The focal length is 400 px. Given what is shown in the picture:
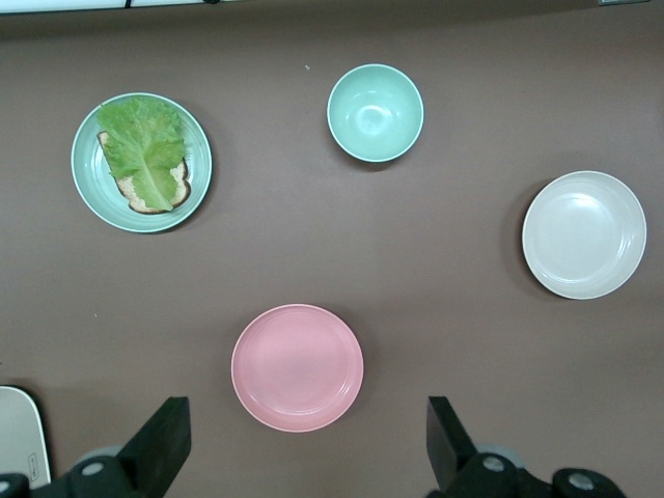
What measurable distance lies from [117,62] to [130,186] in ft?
0.611

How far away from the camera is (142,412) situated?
62.2 centimetres

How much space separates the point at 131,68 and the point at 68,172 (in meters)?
0.180

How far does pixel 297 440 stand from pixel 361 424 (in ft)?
0.344

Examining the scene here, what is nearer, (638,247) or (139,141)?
(139,141)

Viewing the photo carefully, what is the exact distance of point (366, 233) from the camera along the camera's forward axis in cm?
61.8

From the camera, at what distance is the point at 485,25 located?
604 mm

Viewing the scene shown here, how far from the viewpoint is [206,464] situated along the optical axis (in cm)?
63.1

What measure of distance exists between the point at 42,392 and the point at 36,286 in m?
0.165

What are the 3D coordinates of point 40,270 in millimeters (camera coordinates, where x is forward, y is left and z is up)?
(603, 446, -25)

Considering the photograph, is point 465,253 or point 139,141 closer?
point 139,141

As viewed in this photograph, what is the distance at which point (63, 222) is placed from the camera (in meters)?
0.600

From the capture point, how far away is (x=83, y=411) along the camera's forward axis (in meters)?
0.619

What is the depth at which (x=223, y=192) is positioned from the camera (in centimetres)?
60.6

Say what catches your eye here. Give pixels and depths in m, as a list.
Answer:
- pink plate (299, 366): 0.625 m

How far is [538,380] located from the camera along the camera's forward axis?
0.641 metres

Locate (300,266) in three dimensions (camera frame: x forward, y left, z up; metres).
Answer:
(0.618, 0.053, -0.019)
